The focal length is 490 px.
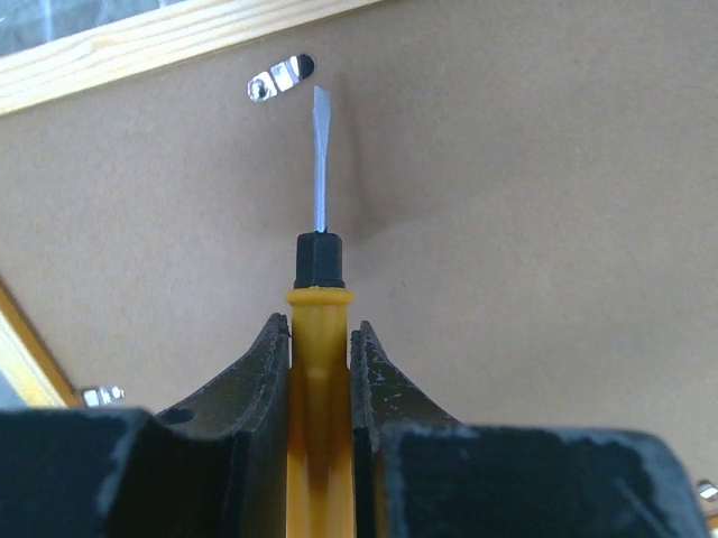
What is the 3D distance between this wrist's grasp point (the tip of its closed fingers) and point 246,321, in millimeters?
60

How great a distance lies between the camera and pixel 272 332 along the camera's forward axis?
127 millimetres

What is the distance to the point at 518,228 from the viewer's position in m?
0.193

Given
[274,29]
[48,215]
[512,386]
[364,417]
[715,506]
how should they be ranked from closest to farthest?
[364,417], [274,29], [48,215], [512,386], [715,506]

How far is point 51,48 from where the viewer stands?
0.146 m

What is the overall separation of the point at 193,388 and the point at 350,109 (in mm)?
133

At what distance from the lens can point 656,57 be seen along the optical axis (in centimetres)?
17.2

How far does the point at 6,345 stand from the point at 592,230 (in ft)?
0.777

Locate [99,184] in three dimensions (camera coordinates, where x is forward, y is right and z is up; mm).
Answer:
(174, -95, 31)

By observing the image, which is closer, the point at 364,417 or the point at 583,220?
the point at 364,417

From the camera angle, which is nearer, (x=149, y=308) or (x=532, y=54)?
(x=532, y=54)

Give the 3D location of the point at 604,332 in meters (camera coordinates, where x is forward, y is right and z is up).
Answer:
(0.220, 0.111, -0.029)

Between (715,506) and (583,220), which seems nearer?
(583,220)

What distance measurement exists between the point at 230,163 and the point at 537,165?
0.114 m

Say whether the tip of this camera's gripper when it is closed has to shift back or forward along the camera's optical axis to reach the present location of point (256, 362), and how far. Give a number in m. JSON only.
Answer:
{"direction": "back", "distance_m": 0.044}

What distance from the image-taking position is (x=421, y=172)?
0.179m

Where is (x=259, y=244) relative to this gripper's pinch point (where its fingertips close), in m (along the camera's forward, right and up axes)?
(0.036, -0.029, 0.028)

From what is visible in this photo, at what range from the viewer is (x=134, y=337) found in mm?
196

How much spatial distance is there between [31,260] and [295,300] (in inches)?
4.82

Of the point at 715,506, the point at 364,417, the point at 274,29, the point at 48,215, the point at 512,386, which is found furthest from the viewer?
the point at 715,506

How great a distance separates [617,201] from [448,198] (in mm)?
69

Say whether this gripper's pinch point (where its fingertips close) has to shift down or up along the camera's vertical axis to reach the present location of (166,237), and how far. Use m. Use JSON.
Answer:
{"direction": "up", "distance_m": 0.031}

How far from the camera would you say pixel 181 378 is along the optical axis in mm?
204

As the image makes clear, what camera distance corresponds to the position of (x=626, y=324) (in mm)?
219

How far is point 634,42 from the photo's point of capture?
0.555 ft

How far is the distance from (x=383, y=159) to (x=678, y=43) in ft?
0.364

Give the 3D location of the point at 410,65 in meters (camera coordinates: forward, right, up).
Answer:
(0.165, 0.017, 0.069)
